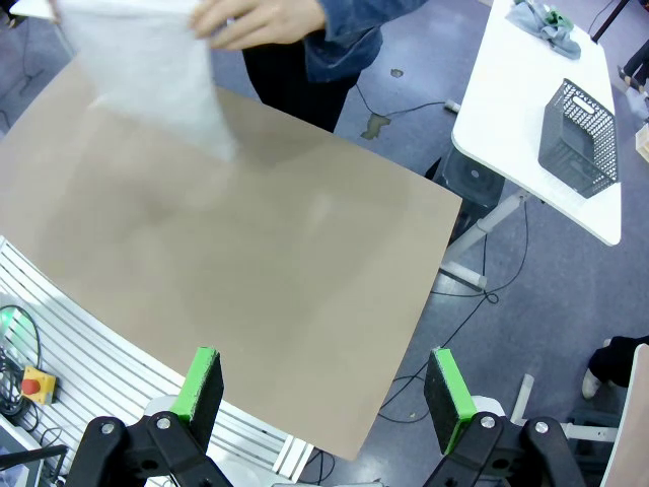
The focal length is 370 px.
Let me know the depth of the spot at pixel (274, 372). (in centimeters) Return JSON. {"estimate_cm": 62.8}
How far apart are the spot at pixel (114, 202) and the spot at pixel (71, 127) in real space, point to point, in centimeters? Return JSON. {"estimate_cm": 30.0}
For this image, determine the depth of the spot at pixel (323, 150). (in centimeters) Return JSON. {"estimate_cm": 78.7}
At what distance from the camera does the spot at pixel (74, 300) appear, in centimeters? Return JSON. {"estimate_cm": 62.2}
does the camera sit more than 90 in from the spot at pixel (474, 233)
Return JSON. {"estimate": false}
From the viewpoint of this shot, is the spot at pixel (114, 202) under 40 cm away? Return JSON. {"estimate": false}
